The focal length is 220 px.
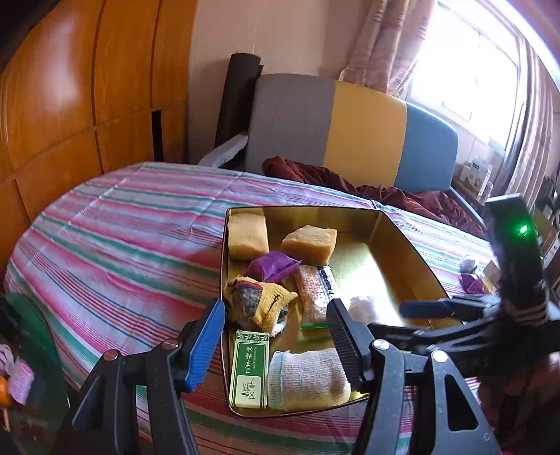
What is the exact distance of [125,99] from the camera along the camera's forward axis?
1.915 ft

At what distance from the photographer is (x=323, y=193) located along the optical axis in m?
0.489

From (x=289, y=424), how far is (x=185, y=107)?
1496 mm

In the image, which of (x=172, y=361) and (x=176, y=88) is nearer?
(x=172, y=361)

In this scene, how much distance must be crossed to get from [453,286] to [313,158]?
2.690 ft

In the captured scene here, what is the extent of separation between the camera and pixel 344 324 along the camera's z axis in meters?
0.090

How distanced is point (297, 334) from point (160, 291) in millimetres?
177

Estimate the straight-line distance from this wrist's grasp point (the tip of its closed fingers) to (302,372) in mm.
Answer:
70

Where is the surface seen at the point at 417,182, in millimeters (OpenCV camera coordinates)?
(727, -315, 899)

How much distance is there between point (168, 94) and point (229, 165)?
0.588 m

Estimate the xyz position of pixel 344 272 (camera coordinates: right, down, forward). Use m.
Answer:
(0.102, 0.042, 0.302)

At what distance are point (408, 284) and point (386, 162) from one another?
0.823m

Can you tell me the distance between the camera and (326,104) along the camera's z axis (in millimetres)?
825

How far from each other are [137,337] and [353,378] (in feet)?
0.743

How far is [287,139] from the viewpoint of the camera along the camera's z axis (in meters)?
0.923

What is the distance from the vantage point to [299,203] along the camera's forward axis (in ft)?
1.434

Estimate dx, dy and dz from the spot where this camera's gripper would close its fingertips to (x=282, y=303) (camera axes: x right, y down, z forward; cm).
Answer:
(0.8, 2.5, 7.7)

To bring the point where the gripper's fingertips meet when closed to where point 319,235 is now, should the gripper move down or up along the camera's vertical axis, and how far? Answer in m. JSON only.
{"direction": "up", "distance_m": 0.046}

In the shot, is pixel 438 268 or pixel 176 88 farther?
pixel 176 88

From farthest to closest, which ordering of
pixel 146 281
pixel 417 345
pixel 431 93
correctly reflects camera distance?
pixel 431 93 > pixel 146 281 > pixel 417 345

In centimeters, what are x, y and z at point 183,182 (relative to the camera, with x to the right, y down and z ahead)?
(-22.3, -14.9, 47.5)

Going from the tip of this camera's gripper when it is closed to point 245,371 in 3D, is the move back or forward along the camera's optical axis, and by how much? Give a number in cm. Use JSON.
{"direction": "forward", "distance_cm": 2.0}

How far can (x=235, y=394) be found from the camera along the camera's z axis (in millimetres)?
134

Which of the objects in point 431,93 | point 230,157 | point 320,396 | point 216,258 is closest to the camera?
point 320,396

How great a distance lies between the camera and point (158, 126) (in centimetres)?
87.9

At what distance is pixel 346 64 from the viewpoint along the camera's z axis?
83.4 cm

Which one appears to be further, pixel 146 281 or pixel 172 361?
pixel 146 281
